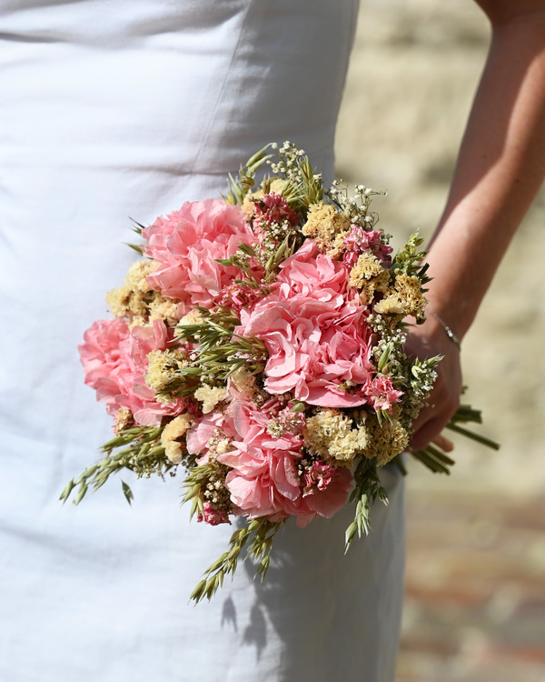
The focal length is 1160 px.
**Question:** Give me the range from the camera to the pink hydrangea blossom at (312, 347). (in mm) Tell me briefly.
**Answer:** 801mm, roughly.

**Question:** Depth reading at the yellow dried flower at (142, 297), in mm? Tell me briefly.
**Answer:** I'd estimate 903mm.

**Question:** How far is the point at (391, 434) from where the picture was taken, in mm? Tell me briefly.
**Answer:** Roughly 810mm.

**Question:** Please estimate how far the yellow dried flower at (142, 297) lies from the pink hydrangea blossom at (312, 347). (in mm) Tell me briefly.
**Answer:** Around 169mm.

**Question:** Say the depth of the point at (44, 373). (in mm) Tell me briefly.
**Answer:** I'd estimate 1028mm.

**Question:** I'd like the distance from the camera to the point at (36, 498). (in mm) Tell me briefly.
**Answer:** It's about 1033mm away.

